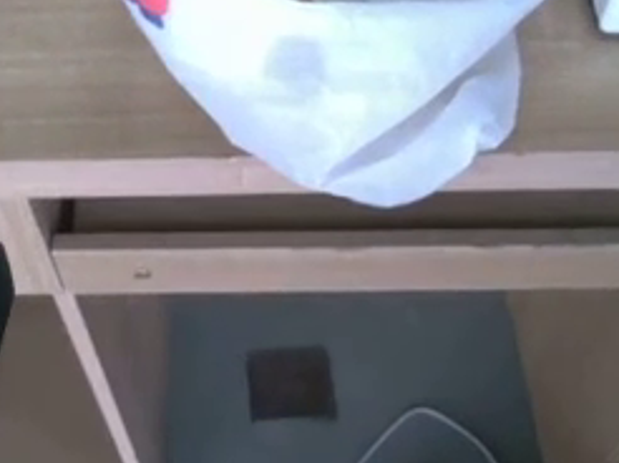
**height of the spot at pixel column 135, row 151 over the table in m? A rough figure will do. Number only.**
0.00

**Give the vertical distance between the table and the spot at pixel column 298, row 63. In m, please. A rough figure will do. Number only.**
0.07

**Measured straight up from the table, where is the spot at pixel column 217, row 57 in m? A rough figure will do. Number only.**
0.07

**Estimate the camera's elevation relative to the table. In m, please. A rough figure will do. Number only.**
0.32

